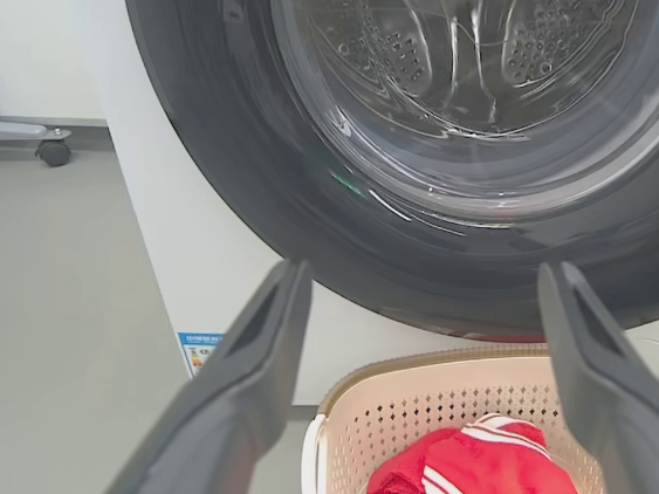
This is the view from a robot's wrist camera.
Operator: What is the distance between the camera and the surface at (131, 356)? Report lengths in centimetres. Roughly is fine.
Robot: 79 centimetres
Operator: I want the one farther from the camera, the surface at (646, 61) or the surface at (235, 265).
Robot: the surface at (235, 265)
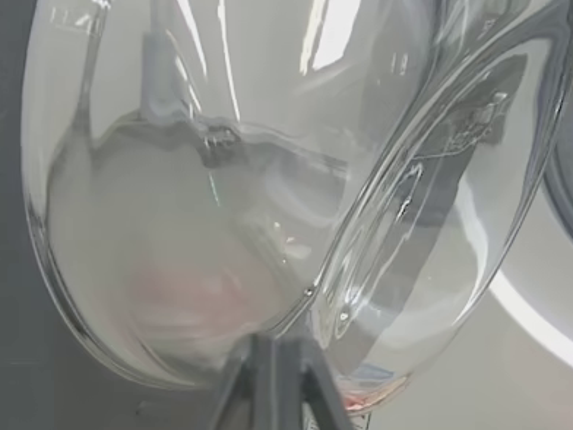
Operator: What is the distance between the camera and the surface at (60, 163)? Report lengths in centimetres. Roughly is fine.
Robot: 22 centimetres
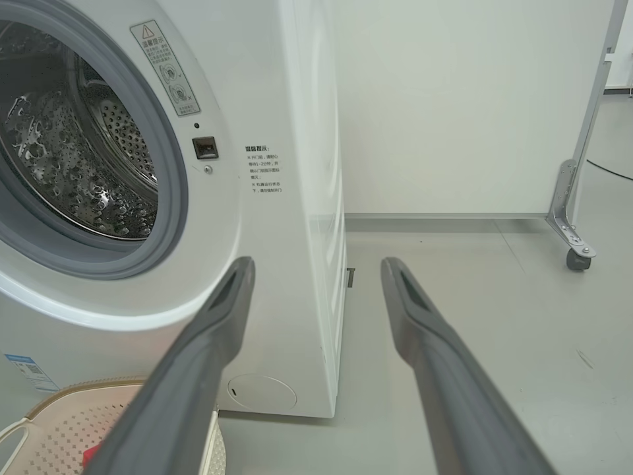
Operator: What is the distance between the camera and the surface at (312, 87)? Report lengths in centimetres. Roughly is fine.
Robot: 34 centimetres
